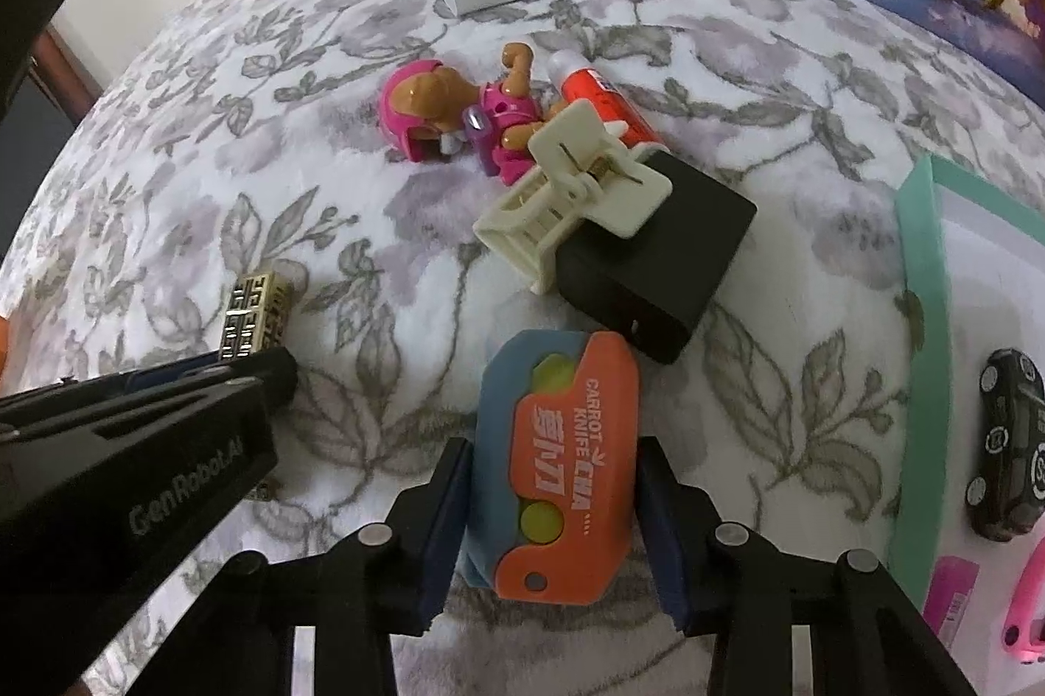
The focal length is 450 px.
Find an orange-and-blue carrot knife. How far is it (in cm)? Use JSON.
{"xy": [561, 467], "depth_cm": 10.2}
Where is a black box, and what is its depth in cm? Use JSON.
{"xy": [657, 268], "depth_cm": 11.3}
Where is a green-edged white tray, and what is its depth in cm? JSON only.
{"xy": [919, 327], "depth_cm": 11.8}
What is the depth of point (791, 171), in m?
0.156
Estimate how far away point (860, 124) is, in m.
0.163
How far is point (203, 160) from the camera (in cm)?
19.2
